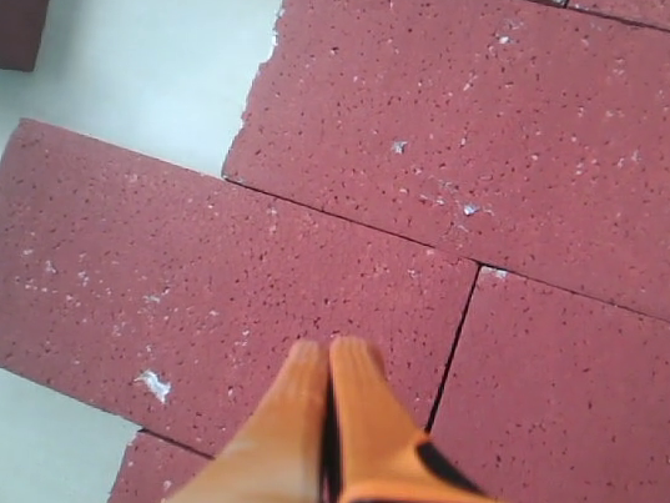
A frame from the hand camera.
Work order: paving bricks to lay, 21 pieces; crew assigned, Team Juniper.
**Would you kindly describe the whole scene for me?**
Several reddish, rectangular bricks with speckled surfaces are laid flat on a pale surface, with some fitted closely together. The orange fingers of a gripper reach in from the bottom of the view. Parts of the pale surface are visible on the left side.

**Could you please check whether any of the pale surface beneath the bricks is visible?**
Yes, the pale surface can be seen on the left side of the photo.

**Check the photo: how much farther is the back-row brick at <213, 273> than the spot at <312, 424>? Reply in plain English.**
20 centimeters, approximately.

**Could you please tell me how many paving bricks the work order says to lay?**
The work order says to lay 21 pieces.

**Say the depth of the spot at <136, 376>. Reply in plain English.**
Around 29 centimeters.

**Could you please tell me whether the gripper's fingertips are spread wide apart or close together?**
The gripper's fingertips are close together.

